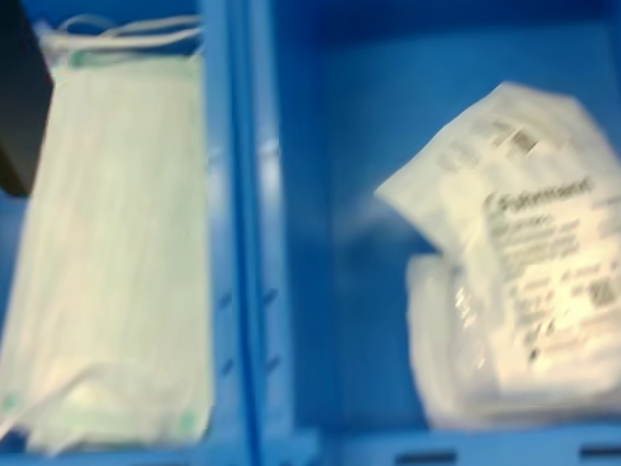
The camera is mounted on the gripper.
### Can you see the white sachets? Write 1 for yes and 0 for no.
1

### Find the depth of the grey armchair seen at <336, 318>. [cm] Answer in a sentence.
I can't spot any grey armchair.

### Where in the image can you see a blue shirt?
I can't see the blue shirt here.

